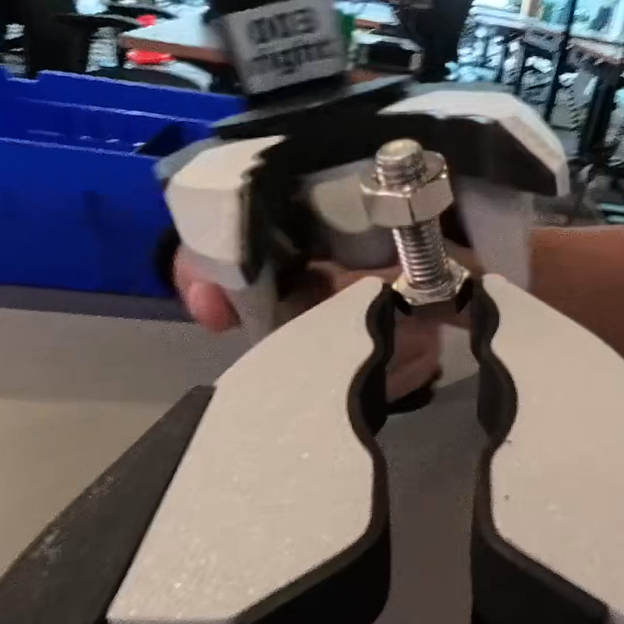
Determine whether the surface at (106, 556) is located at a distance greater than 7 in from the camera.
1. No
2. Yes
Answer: 1
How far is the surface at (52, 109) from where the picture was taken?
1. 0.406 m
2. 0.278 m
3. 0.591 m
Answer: 3
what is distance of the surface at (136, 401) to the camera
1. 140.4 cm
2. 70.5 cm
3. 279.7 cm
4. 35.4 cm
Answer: 4
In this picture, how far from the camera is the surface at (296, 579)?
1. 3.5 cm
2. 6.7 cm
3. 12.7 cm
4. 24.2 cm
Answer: 2
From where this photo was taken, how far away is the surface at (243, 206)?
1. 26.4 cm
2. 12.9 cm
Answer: 2
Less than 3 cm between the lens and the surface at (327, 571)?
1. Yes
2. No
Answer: 2
